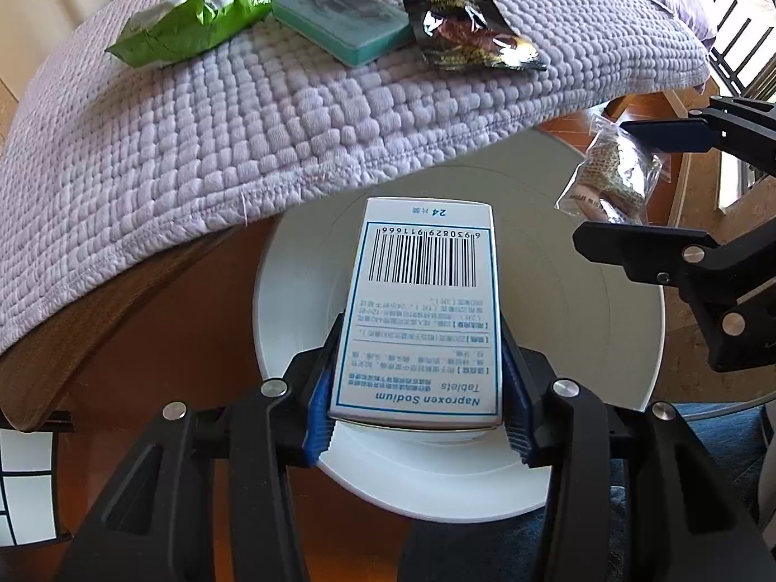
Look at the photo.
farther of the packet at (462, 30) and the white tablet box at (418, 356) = the packet
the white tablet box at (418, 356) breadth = 4cm
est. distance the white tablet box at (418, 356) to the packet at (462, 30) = 15cm
